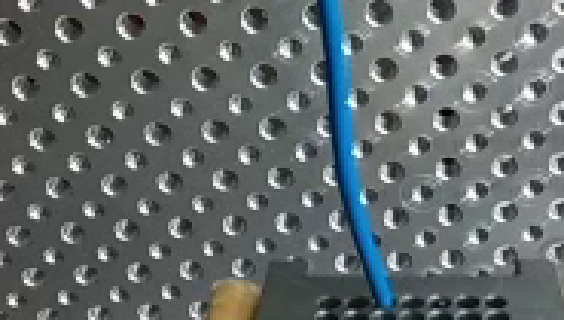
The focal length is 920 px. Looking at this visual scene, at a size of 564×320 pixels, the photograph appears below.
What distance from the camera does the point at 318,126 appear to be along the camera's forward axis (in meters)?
0.316

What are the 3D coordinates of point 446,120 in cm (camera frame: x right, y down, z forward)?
(5.7, -1.4, 31.2)

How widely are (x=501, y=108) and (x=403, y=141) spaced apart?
36mm

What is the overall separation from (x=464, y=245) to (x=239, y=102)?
0.098 meters

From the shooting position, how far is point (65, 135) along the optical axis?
33.0cm

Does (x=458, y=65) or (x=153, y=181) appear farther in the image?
(x=153, y=181)

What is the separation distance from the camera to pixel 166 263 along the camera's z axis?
1.165 ft

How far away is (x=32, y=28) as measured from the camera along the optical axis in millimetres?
310

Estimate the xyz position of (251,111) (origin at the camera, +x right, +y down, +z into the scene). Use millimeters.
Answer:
(-10, -17, 316)

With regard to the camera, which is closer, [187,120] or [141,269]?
[187,120]

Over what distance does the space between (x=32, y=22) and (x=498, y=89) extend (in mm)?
152

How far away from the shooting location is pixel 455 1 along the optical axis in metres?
0.286

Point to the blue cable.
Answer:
(327, 22)

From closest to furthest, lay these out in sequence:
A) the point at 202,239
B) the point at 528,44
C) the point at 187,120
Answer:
the point at 528,44
the point at 187,120
the point at 202,239

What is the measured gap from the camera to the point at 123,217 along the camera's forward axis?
1.135 feet

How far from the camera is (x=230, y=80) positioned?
31.1 cm

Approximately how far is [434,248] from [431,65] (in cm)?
7.5

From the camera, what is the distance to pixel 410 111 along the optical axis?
1.012 ft
